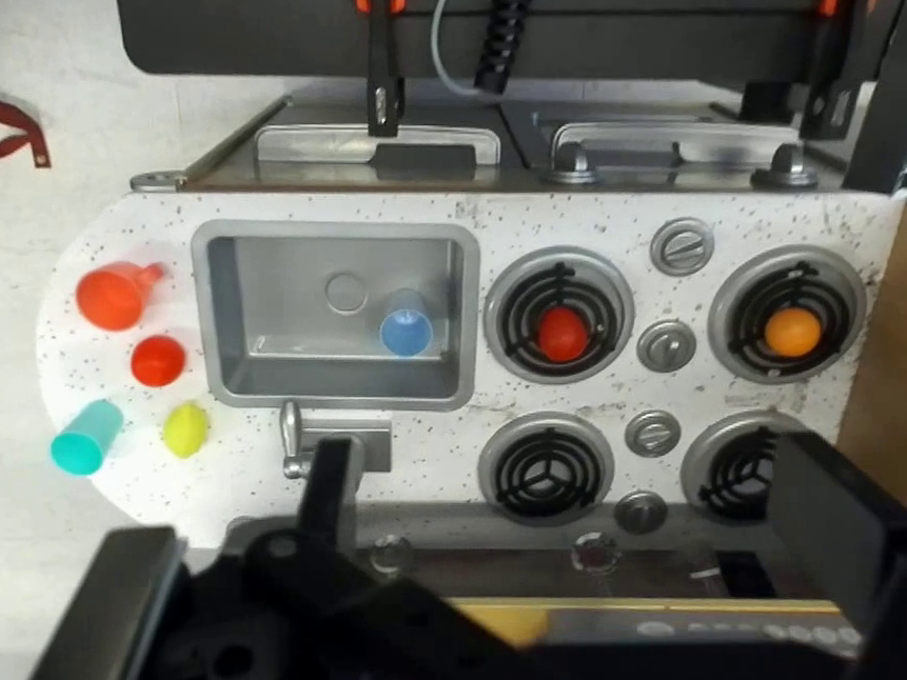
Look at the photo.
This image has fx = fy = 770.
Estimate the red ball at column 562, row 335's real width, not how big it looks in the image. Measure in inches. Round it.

2 in.

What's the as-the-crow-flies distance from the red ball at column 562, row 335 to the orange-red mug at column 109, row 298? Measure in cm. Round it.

38 cm.

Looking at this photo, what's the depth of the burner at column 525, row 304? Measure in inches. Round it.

27 in.

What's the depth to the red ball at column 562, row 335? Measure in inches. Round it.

26 in.

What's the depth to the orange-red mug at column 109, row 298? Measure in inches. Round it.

25 in.

